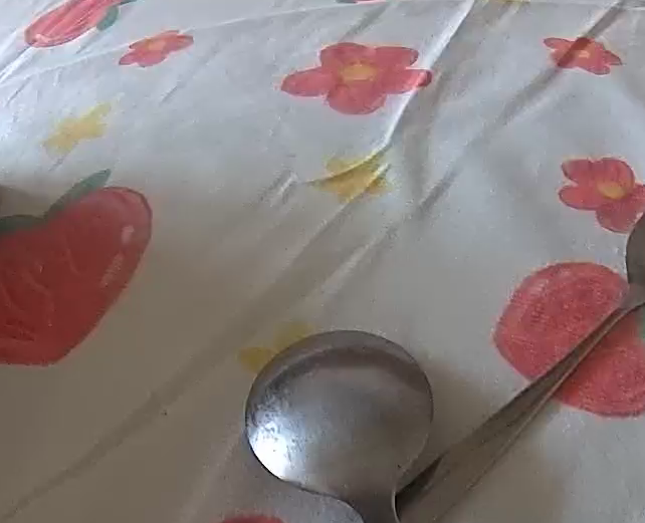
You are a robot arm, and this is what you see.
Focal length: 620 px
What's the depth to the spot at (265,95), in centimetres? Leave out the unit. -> 24.1
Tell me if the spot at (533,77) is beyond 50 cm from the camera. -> nope
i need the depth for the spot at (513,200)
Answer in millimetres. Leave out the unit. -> 186
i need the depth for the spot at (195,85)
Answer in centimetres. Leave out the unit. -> 25.4
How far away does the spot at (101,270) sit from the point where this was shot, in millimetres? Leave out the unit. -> 188
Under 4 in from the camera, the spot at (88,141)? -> nope
